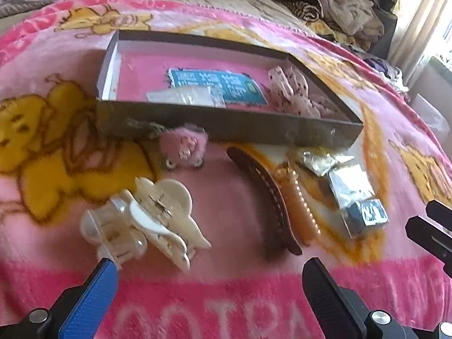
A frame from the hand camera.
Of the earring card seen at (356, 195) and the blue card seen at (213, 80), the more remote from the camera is the blue card.
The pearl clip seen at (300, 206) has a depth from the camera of 22.4 cm.
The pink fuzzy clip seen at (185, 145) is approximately 3.9 cm in width.
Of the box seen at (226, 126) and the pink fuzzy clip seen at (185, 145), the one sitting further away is the box.
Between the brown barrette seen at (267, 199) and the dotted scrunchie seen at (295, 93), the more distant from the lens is the dotted scrunchie.
